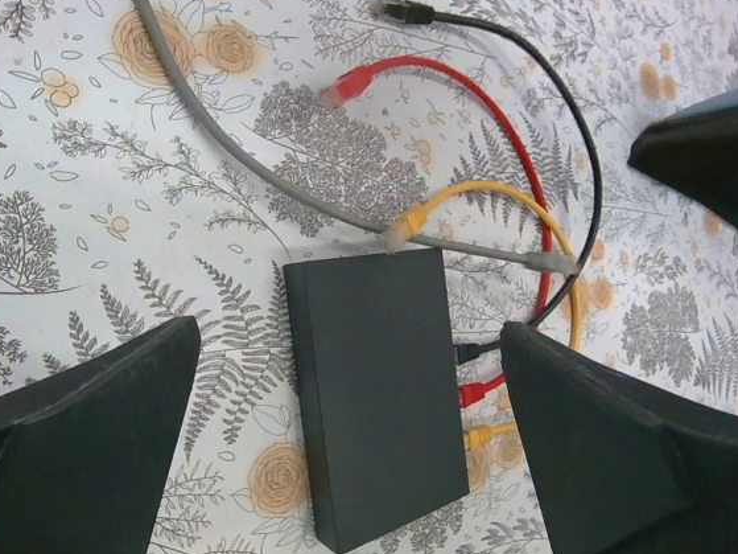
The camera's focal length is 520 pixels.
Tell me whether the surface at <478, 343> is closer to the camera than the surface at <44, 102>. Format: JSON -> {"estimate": false}
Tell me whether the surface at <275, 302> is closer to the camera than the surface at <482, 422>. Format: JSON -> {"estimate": true}
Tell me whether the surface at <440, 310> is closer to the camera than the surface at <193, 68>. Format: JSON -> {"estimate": false}
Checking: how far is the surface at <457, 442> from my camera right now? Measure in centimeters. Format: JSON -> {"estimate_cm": 32.6}
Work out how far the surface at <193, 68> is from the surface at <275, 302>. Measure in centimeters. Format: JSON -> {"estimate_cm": 13.2}
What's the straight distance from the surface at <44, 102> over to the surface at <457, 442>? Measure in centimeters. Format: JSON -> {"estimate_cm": 29.0}
